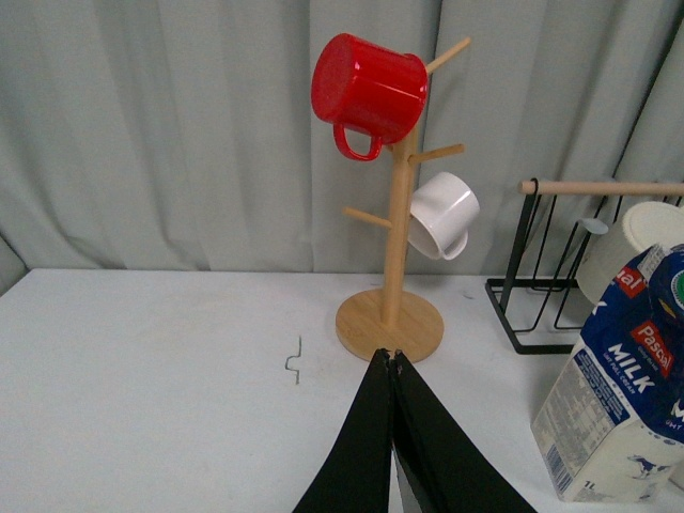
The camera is 34 centimeters above the table.
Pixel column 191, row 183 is 15 centimeters above the table.
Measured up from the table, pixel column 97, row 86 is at 26 centimeters.
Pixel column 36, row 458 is 0 centimeters above the table.
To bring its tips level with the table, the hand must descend 27 centimeters.
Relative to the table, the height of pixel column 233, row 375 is 0 centimeters.
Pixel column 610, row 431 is 9 centimeters above the table.
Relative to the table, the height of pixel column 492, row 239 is 7 centimeters.
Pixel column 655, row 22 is 32 centimeters above the table.
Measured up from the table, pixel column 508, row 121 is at 22 centimeters.
